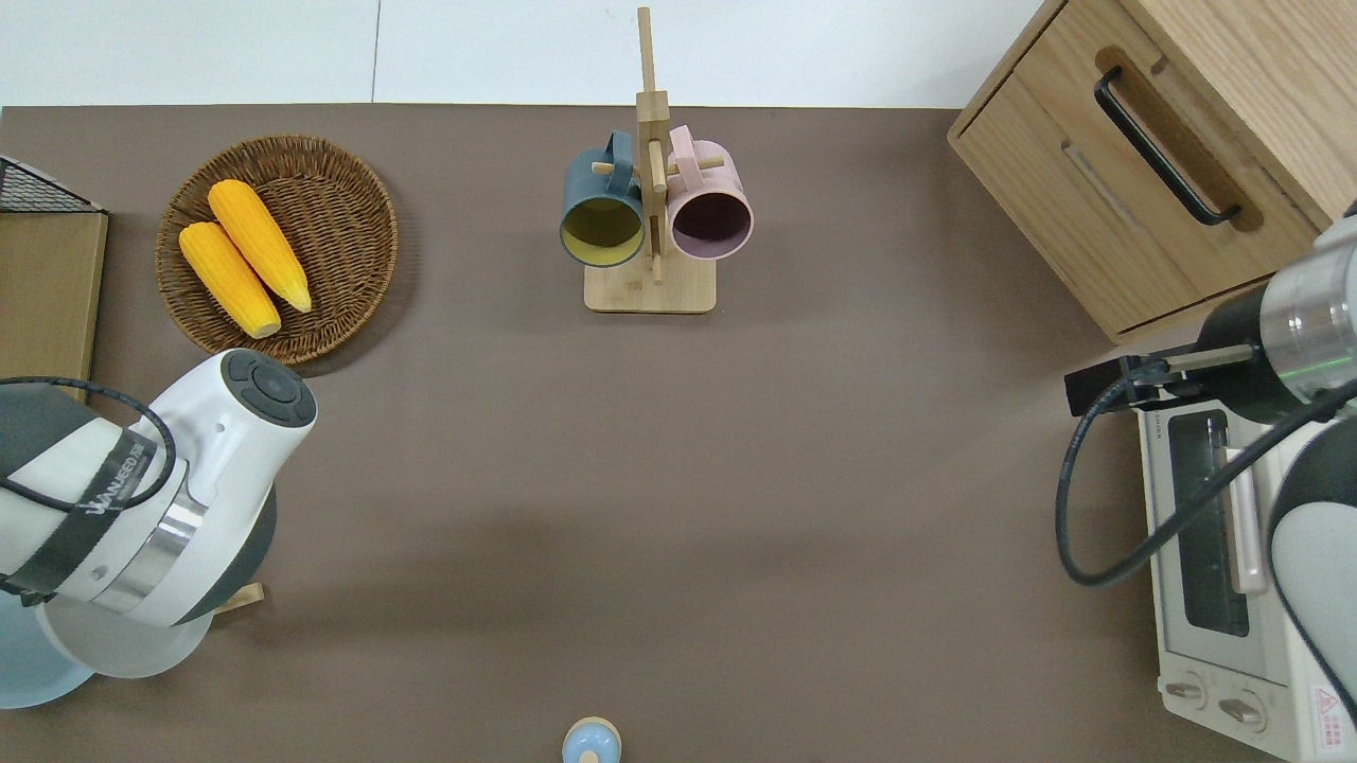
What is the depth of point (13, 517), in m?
0.381
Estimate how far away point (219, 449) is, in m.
0.456
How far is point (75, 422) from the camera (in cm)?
41.2
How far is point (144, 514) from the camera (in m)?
0.418
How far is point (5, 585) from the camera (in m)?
0.564
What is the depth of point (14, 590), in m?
0.577
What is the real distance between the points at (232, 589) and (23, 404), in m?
0.154
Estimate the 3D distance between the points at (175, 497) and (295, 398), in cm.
9.5
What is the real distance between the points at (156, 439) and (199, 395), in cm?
4.9
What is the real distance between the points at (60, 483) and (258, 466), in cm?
9.9
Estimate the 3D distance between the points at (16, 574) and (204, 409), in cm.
12.5
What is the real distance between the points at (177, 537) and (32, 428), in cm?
9.2
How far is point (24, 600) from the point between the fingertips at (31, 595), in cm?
1.5
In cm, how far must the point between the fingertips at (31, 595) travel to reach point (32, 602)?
1.9
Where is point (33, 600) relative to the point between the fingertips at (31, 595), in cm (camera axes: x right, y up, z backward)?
1.5, 0.0, 1.5
